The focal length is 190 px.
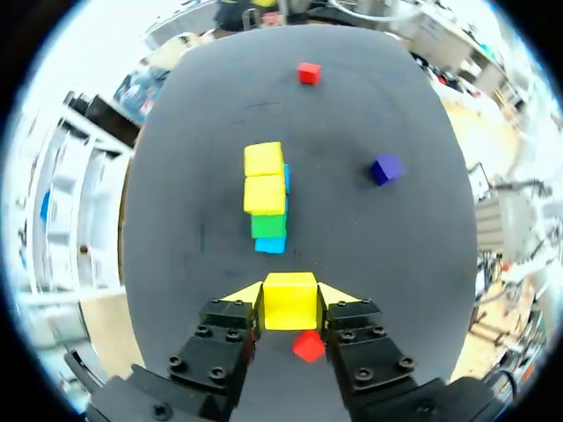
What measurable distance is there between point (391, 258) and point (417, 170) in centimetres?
14.1

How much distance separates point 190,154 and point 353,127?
26.9cm

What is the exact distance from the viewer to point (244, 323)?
0.067m

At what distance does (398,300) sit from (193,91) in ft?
1.776

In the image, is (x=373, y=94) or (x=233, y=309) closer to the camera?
(x=233, y=309)

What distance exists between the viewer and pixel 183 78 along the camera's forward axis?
321 millimetres

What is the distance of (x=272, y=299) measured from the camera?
99 millimetres

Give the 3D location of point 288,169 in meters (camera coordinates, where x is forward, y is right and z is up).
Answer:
(0.248, -0.001, 0.062)

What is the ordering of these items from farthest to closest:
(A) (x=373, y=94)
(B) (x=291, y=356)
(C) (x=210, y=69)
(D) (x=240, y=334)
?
1. (C) (x=210, y=69)
2. (A) (x=373, y=94)
3. (B) (x=291, y=356)
4. (D) (x=240, y=334)

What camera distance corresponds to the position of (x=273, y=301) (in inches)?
3.89

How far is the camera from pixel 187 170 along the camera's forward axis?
0.875 ft

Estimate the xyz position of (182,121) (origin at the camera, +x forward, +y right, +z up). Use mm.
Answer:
(289, -213, 185)

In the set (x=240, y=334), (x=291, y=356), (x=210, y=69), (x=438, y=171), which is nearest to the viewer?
(x=240, y=334)

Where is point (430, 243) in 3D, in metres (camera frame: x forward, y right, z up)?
(0.211, 0.205, -0.041)

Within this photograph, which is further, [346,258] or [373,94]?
[373,94]

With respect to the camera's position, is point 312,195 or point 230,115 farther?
point 230,115

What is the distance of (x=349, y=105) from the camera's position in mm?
259

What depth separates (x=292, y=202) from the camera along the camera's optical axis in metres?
0.240

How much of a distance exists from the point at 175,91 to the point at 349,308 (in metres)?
0.520

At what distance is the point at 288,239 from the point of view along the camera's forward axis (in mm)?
233

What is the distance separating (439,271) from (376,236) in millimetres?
126

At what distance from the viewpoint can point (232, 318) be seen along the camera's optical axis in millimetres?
68

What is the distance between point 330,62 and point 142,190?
1.499 ft
